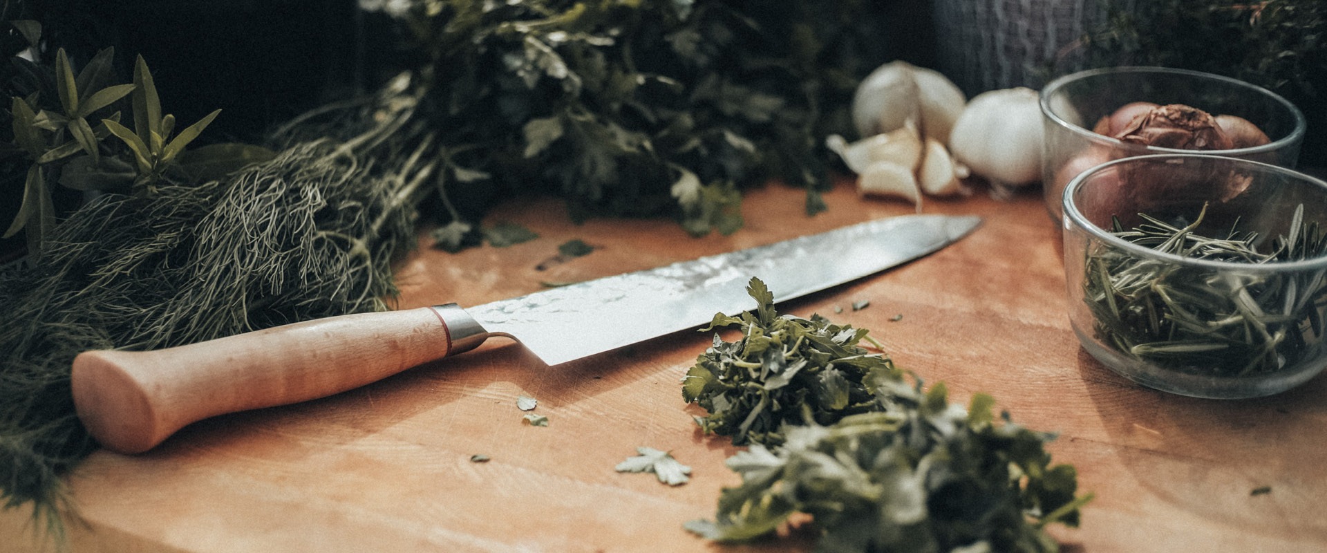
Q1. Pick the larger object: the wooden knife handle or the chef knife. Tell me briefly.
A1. In real life, the chef knife.

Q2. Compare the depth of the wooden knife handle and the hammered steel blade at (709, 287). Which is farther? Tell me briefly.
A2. The hammered steel blade is farther.

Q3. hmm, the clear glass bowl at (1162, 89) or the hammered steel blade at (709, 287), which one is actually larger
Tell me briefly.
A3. In real life, the hammered steel blade.

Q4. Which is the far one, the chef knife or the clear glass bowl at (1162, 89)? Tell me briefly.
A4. The clear glass bowl is more distant.

